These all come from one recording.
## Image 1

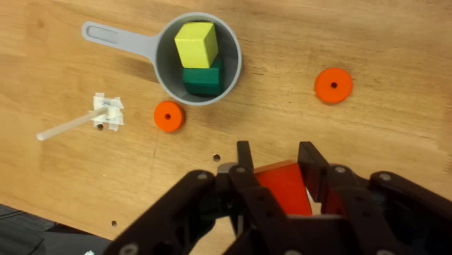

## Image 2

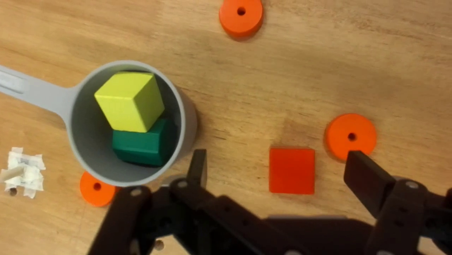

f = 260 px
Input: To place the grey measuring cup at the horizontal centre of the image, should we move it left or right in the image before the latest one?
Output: right
